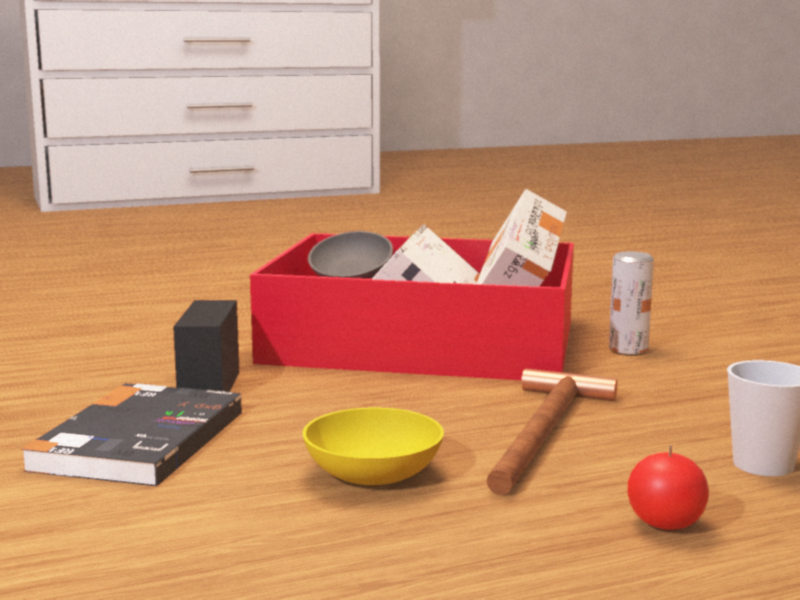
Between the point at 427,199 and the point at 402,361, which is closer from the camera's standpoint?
the point at 402,361

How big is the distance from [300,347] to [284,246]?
0.82m

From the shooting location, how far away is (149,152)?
8.729 ft

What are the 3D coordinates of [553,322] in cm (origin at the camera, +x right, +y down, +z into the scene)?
(18.8, 2.8, 133.1)

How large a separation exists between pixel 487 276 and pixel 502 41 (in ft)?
9.02

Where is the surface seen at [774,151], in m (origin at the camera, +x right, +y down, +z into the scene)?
(1.359, -0.539, 3.942)

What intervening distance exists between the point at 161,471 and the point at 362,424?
0.21 meters

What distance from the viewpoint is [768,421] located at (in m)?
1.05

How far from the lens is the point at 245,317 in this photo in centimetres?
165.2

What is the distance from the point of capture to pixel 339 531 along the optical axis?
3.107ft

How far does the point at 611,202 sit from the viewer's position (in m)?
2.77

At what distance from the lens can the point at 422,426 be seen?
3.621 ft

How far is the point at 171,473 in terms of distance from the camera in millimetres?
1068

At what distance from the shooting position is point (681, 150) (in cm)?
396.9

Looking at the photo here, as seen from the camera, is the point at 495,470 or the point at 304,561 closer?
the point at 304,561

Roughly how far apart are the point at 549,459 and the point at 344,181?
6.048ft

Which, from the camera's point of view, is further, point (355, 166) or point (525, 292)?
point (355, 166)
